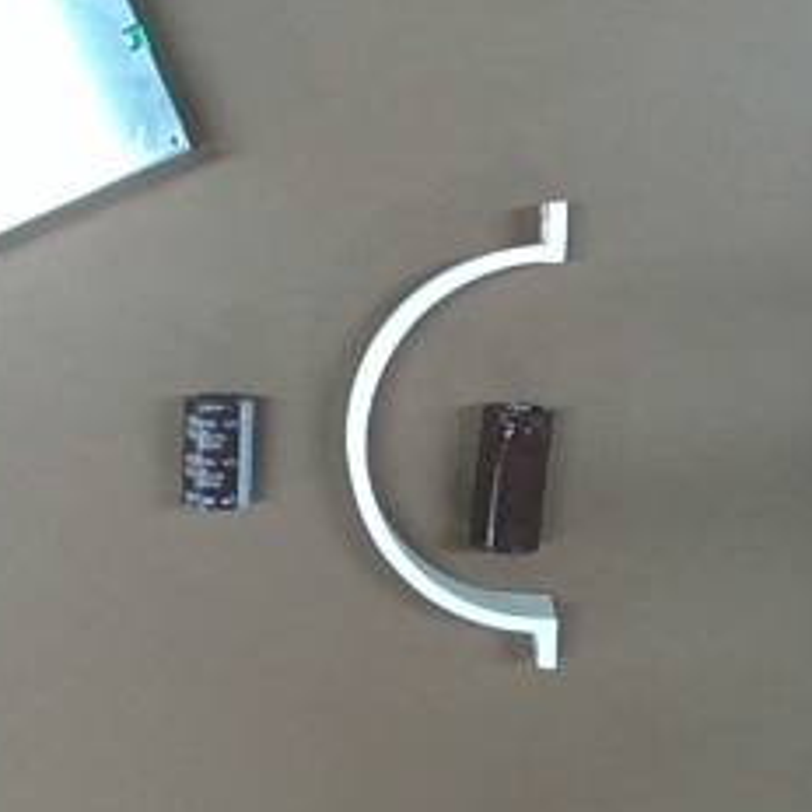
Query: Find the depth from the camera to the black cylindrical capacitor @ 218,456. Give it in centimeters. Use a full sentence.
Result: The distance between the lens and the black cylindrical capacitor @ 218,456 is 57 cm.
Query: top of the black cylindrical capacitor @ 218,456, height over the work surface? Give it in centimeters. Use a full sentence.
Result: The top of the black cylindrical capacitor @ 218,456 is 3 cm above the work surface.
